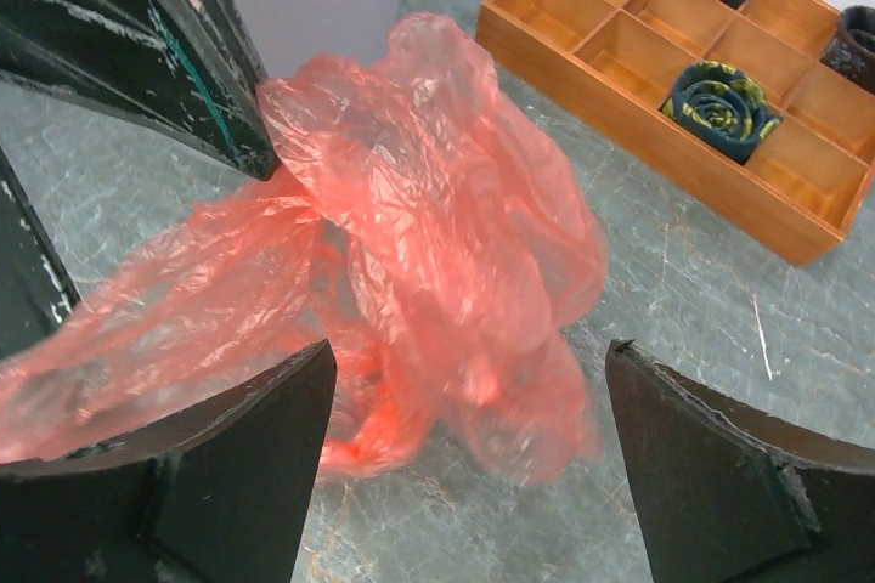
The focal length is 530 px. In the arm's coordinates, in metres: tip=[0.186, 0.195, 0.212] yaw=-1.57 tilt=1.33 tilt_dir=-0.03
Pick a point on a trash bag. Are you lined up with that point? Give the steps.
Trash bag: pixel (411, 249)
Going straight down, the gripper lands at: (469, 352)
Offset right in the image ≈ -0.018 m
Offset up in the image ≈ 0.016 m
Image right, in the arm's axes = (cos(yaw), sin(yaw)) = (cos(-1.57), sin(-1.57)) = (0.001, -1.000)
Image up, in the arm's axes = (-sin(yaw), cos(yaw)) = (1.000, 0.001)
Move = offset right × image right + offset up × image up = -0.018 × (0.001, -1.000) + 0.016 × (1.000, 0.001) = (0.016, 0.018) m
New position = tip + move = (0.186, 0.195) + (0.016, 0.018) = (0.202, 0.213) m
Distance to move = √(0.016² + 0.018²) = 0.024 m
Lined up (within 0.02 m)? 0.024 ≥ 0.02, so no
